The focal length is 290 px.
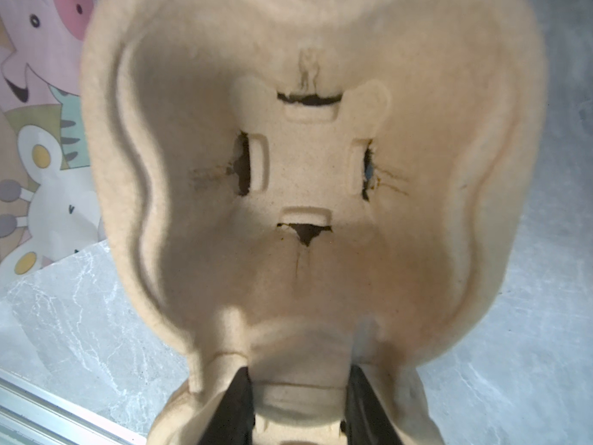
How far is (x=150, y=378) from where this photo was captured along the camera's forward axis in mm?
213

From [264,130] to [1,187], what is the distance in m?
0.089

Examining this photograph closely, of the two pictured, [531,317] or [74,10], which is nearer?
[74,10]

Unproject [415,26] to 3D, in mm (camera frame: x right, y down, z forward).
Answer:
(28, -43, 66)

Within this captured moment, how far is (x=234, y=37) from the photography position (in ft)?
0.237

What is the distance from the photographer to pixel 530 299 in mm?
151

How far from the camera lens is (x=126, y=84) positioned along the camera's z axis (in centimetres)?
6.7

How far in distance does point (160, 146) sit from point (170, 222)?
1.9 cm

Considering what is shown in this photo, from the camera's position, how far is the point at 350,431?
8.2 centimetres

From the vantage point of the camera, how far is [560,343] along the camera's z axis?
0.507ft

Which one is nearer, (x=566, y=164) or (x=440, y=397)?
(x=566, y=164)

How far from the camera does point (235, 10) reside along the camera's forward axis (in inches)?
2.54

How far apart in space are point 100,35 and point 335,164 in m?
0.086

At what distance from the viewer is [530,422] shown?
17.0 cm

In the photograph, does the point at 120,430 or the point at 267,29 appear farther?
the point at 120,430

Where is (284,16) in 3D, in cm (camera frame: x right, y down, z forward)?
(-0.3, -4.3, 6.3)

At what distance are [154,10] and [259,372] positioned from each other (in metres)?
0.090

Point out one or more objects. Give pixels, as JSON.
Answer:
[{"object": "pulp carrier", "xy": [182, 234]}, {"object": "cup carrier", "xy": [312, 167]}]
